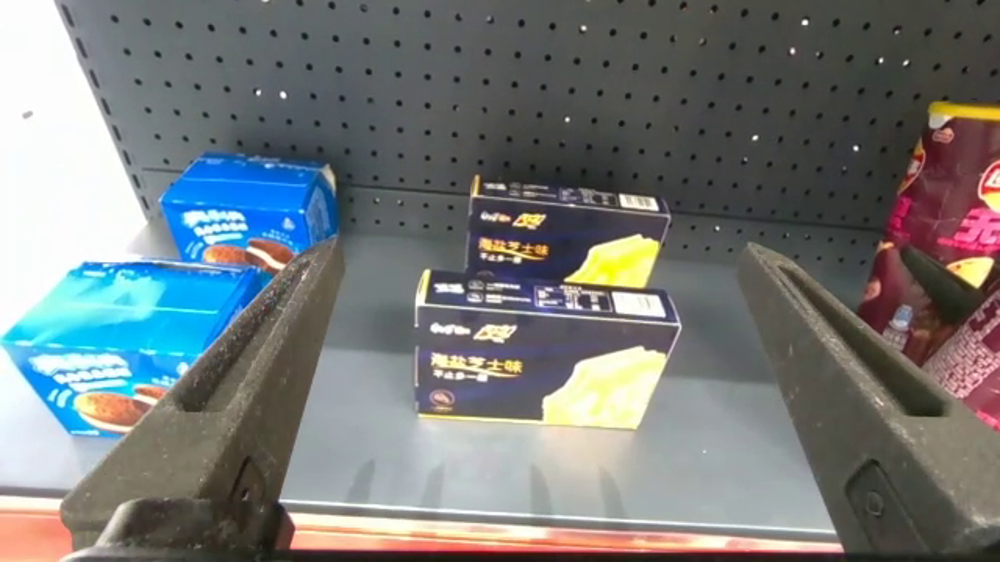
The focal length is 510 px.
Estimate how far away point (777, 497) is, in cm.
33.6
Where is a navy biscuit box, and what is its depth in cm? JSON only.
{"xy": [542, 352], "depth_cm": 31.9}
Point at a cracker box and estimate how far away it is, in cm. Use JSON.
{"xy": [116, 333], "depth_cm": 27.6}
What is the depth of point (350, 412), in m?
0.353
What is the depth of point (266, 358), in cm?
8.3
